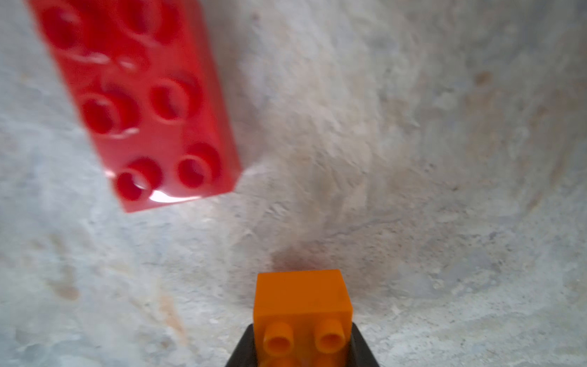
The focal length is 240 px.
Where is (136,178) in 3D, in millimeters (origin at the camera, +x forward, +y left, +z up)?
(65, 42, 1)

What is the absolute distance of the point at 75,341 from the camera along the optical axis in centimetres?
10.4

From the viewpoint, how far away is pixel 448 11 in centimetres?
7.4

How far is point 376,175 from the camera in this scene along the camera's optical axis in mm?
88

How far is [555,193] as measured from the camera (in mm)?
93

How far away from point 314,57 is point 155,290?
0.10 m

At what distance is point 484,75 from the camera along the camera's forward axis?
79 mm

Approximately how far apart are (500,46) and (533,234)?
74 millimetres

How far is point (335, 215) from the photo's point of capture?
0.09m

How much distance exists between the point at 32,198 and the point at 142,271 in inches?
1.71

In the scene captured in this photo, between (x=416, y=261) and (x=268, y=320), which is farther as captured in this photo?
(x=416, y=261)

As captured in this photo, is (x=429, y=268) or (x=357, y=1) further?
(x=429, y=268)

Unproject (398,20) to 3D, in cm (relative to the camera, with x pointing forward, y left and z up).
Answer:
(7.4, -3.2, 4.6)

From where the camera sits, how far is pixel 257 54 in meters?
0.07

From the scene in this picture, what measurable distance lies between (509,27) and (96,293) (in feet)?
0.57

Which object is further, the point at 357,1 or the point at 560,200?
the point at 560,200

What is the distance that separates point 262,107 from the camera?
3.12 inches

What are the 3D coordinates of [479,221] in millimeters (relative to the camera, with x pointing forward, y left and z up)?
(95, -77, -15)

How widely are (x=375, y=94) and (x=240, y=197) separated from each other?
0.189ft

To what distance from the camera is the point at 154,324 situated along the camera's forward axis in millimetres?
104

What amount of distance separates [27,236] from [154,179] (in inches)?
2.77
